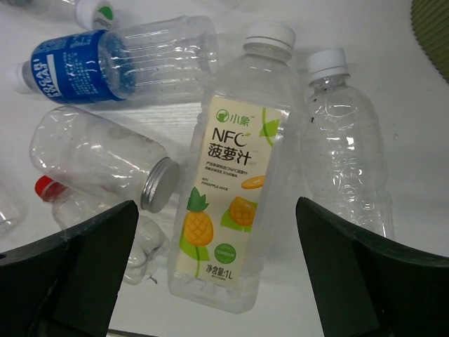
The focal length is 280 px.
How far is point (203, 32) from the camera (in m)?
0.260
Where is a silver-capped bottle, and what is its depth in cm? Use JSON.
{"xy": [105, 161], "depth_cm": 25.4}
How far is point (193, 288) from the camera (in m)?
0.217
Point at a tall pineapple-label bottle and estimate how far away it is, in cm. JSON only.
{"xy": [238, 175], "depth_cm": 20.1}
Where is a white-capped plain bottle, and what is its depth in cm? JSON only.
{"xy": [347, 154], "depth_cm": 22.2}
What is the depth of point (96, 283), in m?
0.104
